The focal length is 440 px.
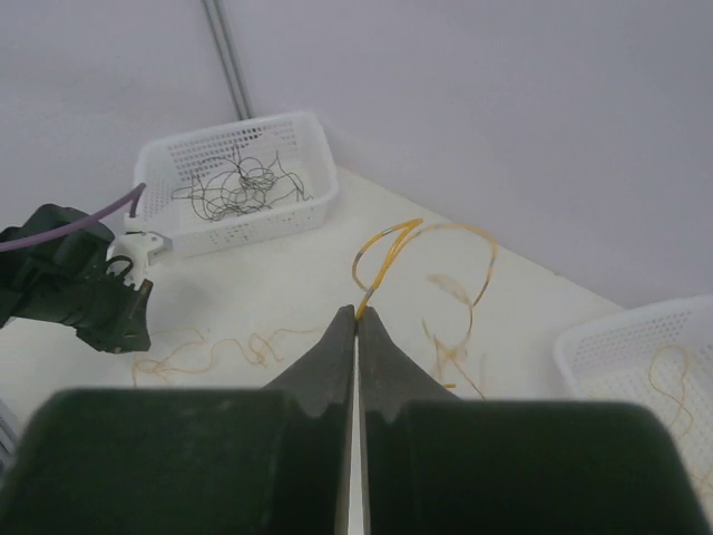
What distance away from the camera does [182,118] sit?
883mm

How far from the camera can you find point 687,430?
0.570m

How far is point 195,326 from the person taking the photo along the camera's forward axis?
2.329ft

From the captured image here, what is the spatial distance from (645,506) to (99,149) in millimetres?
926

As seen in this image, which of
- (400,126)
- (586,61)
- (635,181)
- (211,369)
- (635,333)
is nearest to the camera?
(586,61)

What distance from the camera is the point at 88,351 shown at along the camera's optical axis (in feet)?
2.270

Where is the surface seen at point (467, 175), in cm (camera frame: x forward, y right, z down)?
(71.5, 18.0, -16.1)

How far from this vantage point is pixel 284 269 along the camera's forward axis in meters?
0.769

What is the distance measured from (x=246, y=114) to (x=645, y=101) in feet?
2.594

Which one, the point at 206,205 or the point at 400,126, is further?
the point at 206,205

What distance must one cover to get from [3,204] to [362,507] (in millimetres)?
726

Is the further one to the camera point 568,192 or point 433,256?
point 433,256

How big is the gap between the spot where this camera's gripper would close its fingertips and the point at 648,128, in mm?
514

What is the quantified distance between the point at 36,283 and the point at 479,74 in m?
0.575

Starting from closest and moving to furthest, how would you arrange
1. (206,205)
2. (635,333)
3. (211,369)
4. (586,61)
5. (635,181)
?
(586,61) → (635,181) → (635,333) → (211,369) → (206,205)

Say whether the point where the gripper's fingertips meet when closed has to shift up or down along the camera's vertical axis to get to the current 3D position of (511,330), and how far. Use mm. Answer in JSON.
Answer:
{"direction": "down", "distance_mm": 71}

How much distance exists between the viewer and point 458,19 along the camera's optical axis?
1.797ft

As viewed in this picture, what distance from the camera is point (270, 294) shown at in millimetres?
738

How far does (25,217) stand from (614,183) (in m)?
0.920

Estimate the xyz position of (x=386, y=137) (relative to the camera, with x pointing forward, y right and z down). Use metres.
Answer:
(0.775, 0.050, -0.242)

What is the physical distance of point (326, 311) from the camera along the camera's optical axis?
2.340ft

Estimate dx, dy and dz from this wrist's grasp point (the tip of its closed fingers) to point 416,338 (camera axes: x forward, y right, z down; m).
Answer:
(0.527, 0.092, 0.083)

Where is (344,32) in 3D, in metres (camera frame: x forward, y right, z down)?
(0.675, -0.020, -0.376)

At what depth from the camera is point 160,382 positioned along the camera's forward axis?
2.141 ft

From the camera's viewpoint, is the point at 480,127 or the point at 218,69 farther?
the point at 218,69

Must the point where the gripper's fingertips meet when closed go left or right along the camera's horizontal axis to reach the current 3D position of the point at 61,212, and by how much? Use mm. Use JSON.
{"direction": "left", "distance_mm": 288}

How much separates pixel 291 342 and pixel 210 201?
0.364m
